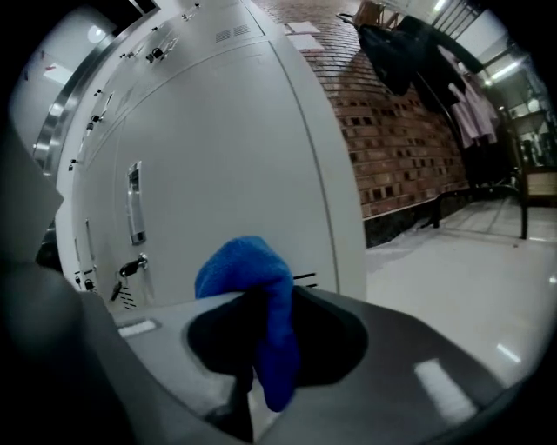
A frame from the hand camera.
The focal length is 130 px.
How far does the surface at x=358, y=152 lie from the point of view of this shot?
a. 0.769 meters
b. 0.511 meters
b
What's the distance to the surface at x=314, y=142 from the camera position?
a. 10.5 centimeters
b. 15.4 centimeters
a
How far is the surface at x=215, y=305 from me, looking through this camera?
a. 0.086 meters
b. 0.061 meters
b
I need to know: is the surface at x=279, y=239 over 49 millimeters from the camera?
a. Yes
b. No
a
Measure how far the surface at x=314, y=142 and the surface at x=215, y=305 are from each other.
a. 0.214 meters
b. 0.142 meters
b
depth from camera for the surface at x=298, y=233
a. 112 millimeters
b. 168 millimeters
a
